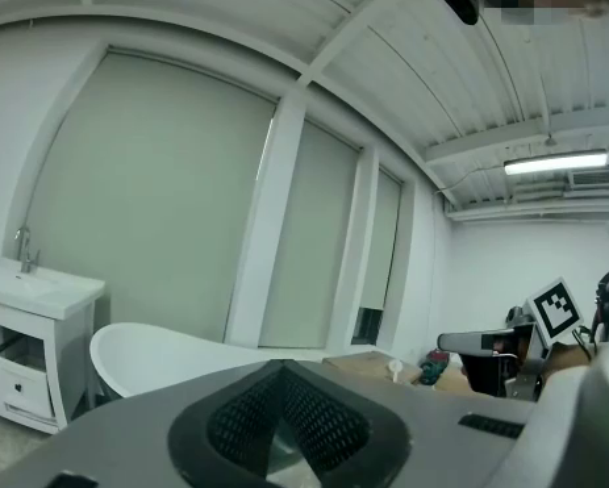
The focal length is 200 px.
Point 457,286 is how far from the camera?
Looks like 2.85 meters.
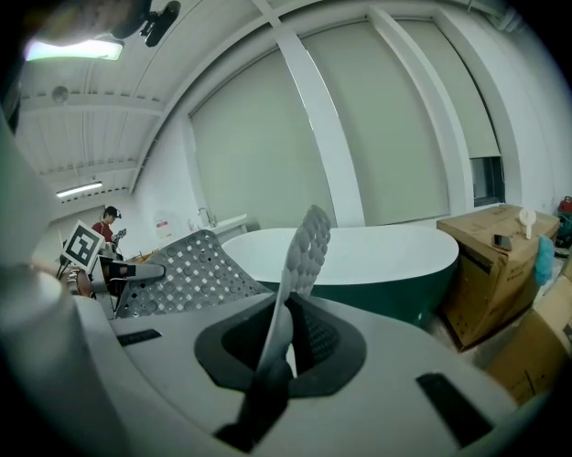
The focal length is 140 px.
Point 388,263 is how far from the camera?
Looks like 0.70 meters.
